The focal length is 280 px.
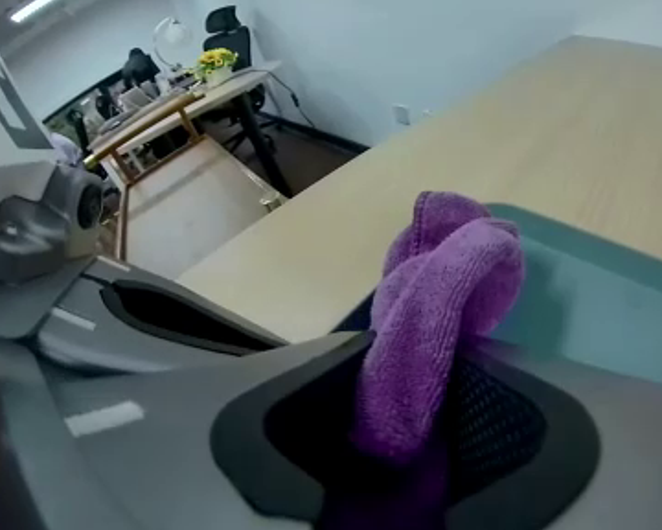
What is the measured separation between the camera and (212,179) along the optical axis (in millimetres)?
565

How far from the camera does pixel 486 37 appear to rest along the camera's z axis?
54.4 centimetres

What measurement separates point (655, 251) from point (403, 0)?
3.602 feet

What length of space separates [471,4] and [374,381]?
95.9 centimetres

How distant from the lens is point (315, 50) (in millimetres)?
1310

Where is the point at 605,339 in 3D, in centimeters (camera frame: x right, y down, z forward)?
(12.2, 4.4, 9.0)

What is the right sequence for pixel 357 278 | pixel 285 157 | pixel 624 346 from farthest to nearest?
pixel 285 157 → pixel 357 278 → pixel 624 346

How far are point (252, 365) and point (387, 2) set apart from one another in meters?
1.207

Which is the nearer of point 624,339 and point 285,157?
point 624,339

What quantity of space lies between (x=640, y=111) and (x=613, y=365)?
0.950ft

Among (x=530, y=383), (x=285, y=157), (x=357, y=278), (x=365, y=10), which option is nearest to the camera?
(x=530, y=383)

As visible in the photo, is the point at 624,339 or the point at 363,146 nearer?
the point at 624,339

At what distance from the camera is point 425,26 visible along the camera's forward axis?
686mm

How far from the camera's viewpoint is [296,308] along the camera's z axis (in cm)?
17.8

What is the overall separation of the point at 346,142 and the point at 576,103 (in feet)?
5.312

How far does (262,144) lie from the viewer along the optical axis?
1.390m

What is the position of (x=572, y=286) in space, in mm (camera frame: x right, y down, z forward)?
(122, 18, 110)

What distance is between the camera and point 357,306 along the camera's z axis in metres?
0.161

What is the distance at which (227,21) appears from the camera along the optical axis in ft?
5.627

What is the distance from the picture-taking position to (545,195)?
0.148 m

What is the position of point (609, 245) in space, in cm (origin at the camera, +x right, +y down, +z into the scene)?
(15.0, -0.2, 10.3)

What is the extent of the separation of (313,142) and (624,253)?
2129 millimetres

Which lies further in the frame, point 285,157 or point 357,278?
point 285,157
